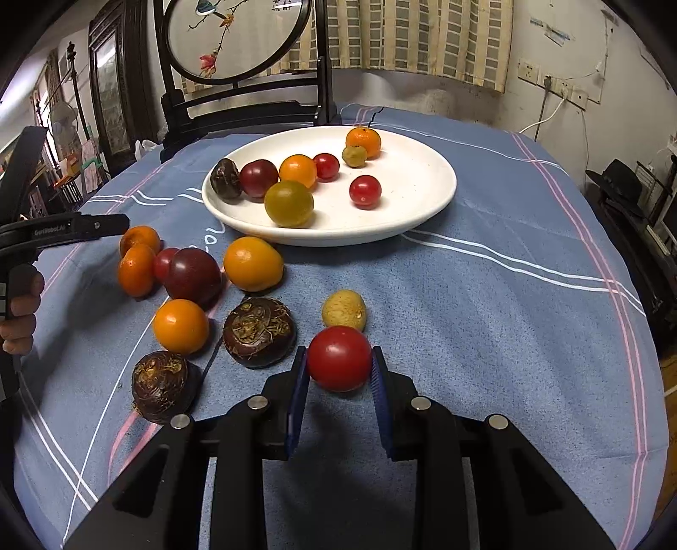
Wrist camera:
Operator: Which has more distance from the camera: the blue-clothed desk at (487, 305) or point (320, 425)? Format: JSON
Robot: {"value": "blue-clothed desk at (487, 305)"}
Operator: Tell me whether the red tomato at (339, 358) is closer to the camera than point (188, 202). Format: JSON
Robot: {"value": true}
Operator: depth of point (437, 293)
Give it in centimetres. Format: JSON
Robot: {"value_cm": 17.0}
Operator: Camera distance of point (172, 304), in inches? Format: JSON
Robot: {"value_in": 5.2}
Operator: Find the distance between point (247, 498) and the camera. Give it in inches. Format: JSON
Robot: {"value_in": 1.6}
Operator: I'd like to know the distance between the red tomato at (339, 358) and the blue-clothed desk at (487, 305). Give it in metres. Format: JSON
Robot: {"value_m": 0.118}
